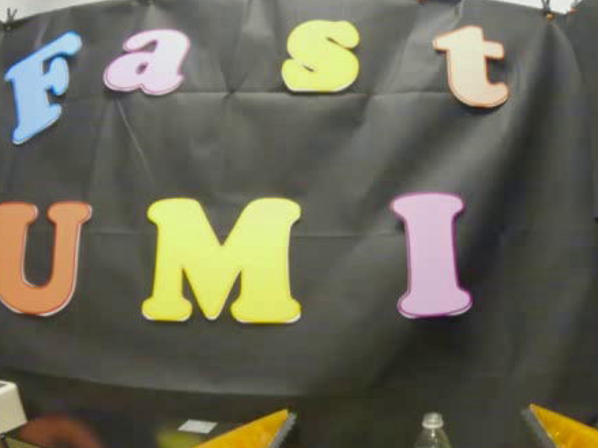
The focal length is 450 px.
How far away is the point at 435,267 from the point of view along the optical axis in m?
0.931

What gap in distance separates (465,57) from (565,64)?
32.7 cm

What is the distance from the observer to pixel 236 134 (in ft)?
3.454

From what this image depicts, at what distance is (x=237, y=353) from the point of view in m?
0.903

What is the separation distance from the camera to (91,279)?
0.947 meters

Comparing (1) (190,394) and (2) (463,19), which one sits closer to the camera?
(1) (190,394)

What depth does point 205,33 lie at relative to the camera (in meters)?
1.130

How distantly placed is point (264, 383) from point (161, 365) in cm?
23.6

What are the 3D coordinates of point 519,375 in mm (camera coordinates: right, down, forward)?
(487, 394, 848)

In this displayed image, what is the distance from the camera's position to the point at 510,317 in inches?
35.21

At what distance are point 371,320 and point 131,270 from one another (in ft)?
1.824

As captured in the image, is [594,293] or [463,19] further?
[463,19]

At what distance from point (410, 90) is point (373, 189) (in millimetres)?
331

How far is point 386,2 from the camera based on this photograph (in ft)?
3.835

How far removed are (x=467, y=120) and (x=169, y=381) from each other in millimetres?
1010

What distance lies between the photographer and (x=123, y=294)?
93.8 centimetres

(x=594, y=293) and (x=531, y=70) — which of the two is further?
(x=531, y=70)

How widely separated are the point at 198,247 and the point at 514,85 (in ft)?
3.123

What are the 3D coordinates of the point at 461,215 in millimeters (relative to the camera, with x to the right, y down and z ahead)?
(370, -23, 959)

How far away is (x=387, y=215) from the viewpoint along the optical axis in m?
0.979

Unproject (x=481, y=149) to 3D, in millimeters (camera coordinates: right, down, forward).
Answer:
(441, -215, 998)
